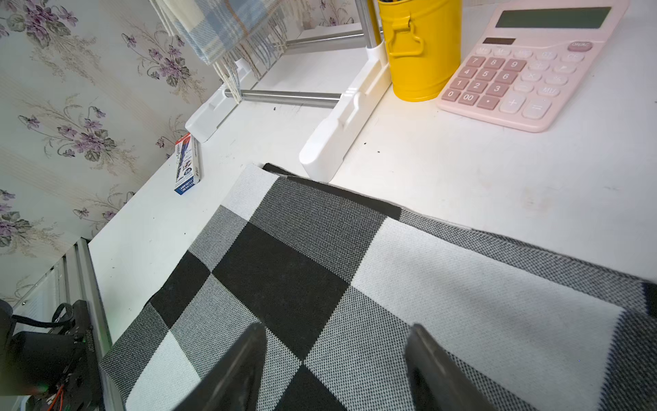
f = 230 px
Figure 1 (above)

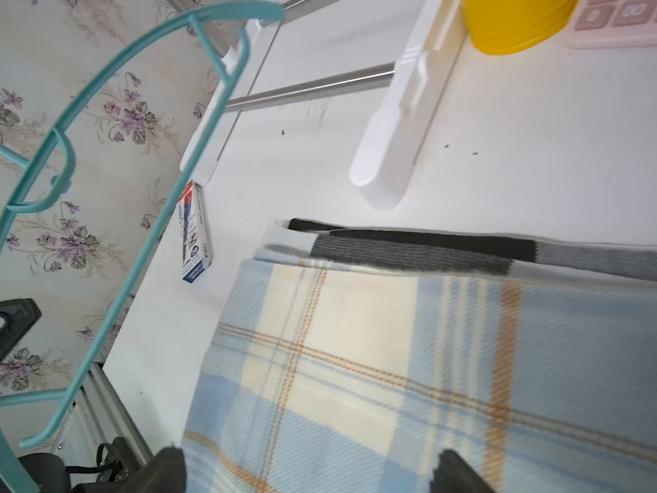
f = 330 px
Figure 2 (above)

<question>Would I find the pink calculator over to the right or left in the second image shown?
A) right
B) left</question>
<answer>A) right</answer>
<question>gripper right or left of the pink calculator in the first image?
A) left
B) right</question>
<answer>A) left</answer>
